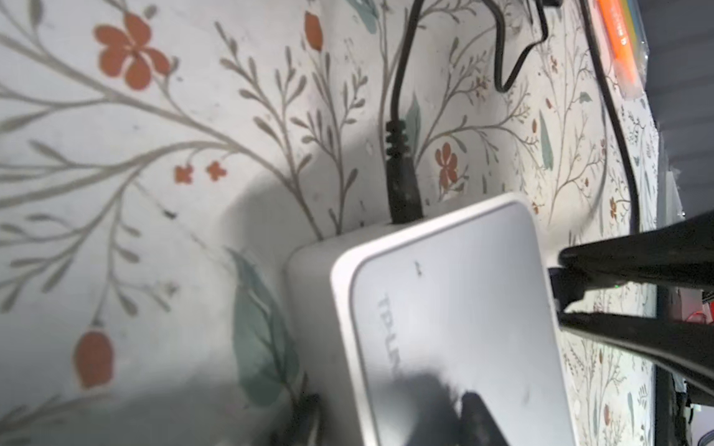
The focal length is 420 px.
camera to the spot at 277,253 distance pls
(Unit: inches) 3.9 in, roughly.
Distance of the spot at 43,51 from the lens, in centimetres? It's about 7.1 cm away.
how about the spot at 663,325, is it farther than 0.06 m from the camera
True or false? true
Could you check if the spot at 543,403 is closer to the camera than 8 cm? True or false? false
